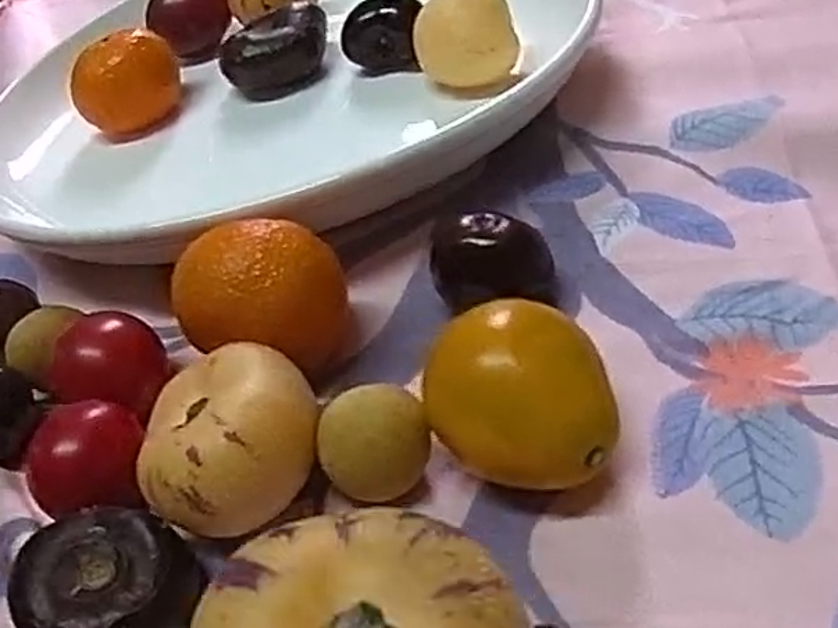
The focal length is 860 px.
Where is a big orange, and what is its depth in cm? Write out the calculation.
Pixel: (259, 277)
Opposite edges: (174, 268), (348, 310)
Apparent span = sqrt((348 - 174)^2 + (310 - 268)^2) = 179 px
True span: about 4.6 cm
Distance = focal length * true span / apparent span = 860 * 4.6 / 179 = 22.1 cm
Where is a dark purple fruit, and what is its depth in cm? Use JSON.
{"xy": [104, 584], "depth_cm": 17.2}
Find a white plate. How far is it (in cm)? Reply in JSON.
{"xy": [20, 164], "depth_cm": 32.2}
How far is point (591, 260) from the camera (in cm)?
22.6
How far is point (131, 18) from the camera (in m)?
0.38
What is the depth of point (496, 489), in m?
0.19
